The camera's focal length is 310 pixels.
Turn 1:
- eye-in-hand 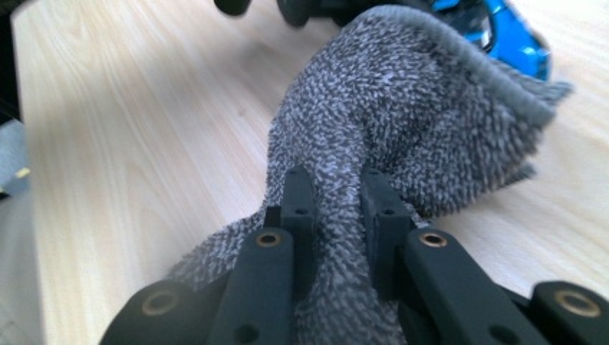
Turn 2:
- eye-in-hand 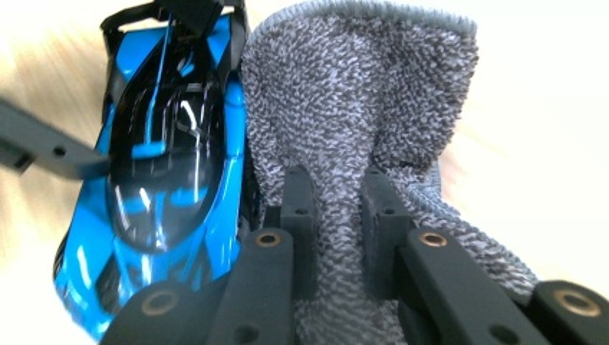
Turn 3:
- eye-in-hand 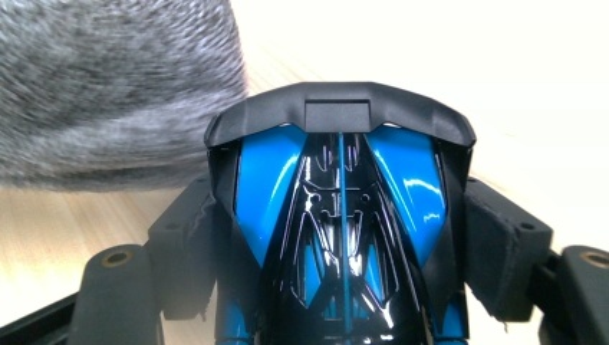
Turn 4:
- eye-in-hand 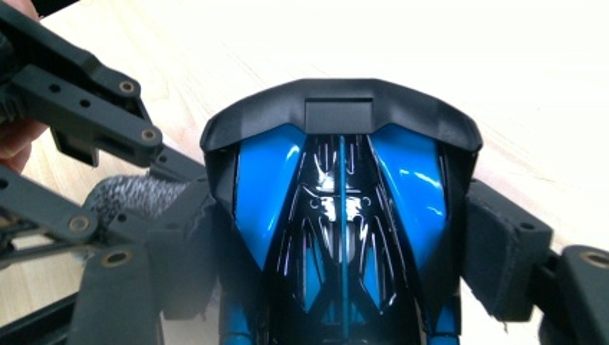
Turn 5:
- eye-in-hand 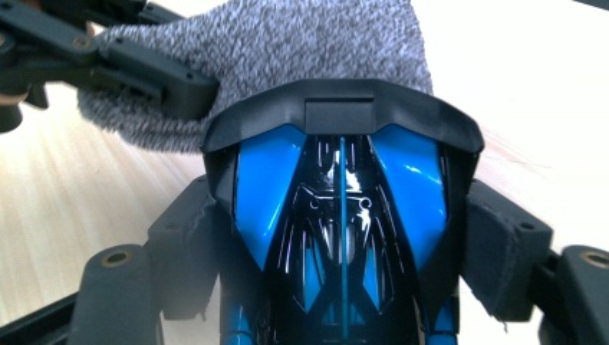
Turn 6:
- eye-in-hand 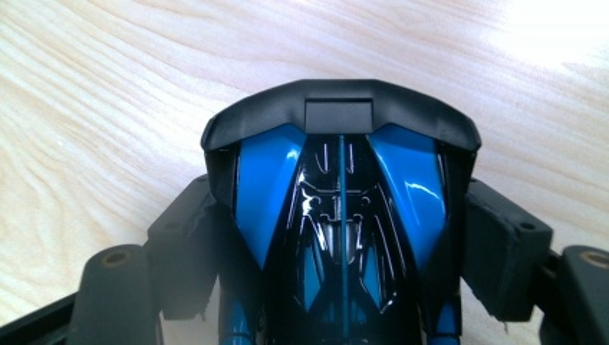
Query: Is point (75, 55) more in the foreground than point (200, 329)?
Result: No
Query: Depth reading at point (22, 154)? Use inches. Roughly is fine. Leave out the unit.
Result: 6
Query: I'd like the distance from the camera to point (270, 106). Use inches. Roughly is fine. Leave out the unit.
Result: 3
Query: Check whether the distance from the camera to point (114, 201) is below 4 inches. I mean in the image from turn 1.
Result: No
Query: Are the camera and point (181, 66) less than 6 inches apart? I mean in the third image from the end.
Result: No
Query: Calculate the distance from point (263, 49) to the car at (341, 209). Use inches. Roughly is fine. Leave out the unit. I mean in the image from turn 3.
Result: 7
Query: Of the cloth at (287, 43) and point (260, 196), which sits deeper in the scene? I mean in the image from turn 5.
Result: cloth at (287, 43)
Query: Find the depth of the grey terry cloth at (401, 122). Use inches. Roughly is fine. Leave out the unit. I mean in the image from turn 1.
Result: 4
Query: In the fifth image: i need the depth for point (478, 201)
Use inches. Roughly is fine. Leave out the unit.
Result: 3
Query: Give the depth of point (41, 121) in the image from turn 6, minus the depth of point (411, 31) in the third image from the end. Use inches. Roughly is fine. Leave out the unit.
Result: -5
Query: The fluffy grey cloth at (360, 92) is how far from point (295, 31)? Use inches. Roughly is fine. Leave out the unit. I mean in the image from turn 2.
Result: 1
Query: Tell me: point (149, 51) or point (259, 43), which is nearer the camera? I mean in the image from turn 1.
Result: point (259, 43)
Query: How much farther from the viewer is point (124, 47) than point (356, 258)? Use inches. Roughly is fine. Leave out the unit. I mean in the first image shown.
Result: 8
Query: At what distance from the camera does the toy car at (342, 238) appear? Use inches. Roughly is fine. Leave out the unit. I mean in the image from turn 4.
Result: 3
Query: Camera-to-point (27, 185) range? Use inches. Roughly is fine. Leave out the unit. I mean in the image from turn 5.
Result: 10
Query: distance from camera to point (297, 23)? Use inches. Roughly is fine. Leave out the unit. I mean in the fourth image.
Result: 12
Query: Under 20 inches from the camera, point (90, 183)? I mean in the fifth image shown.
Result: Yes
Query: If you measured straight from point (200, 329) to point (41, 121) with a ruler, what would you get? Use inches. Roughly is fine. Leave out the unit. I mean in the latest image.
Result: 5
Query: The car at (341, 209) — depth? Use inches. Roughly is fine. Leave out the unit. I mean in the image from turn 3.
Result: 3
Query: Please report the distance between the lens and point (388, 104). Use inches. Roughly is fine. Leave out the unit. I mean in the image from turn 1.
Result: 4
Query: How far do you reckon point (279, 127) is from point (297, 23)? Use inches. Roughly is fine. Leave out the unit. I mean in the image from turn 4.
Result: 10
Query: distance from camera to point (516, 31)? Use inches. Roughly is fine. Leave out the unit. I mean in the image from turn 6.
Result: 6
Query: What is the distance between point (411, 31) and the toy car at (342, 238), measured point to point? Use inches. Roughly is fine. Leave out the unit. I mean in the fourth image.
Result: 10
